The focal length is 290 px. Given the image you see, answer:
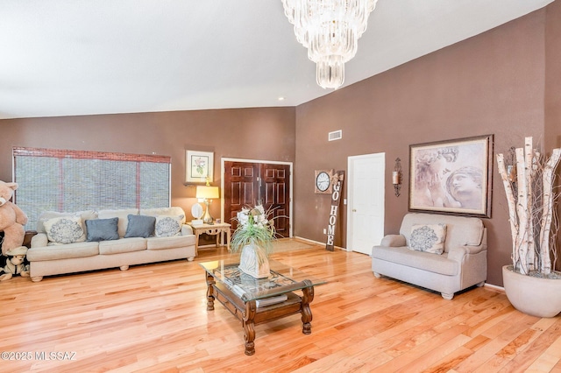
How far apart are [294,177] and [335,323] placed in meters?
4.75

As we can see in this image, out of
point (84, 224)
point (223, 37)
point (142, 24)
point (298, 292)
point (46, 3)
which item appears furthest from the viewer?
point (84, 224)

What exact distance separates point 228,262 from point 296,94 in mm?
4051

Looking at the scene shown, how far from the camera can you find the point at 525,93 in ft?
11.5

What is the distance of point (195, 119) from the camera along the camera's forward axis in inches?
237

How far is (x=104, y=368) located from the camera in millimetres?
2074

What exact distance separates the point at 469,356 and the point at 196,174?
206 inches

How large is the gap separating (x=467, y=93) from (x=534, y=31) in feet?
2.97

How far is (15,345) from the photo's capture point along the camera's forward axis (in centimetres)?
235

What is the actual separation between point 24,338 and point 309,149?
18.6ft

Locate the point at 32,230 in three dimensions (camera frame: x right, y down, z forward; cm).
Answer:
(-399, 71, 460)

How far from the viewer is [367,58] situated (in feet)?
14.4

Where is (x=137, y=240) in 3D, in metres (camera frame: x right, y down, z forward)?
(-2.29, 0.86, 4.56)

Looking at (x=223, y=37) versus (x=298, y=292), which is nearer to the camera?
(x=223, y=37)

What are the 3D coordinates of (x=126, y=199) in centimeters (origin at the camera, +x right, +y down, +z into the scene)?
(-286, 24, 531)

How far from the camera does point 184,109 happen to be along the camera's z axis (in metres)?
5.80

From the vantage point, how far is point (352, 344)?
2391 mm

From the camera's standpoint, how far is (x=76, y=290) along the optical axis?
359cm

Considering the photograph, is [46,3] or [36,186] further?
[36,186]

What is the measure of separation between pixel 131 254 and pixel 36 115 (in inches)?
106

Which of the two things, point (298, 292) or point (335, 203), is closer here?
point (298, 292)

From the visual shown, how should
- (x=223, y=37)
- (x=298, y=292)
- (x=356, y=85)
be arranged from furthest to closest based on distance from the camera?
(x=356, y=85), (x=298, y=292), (x=223, y=37)

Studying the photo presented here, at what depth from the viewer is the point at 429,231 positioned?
154 inches
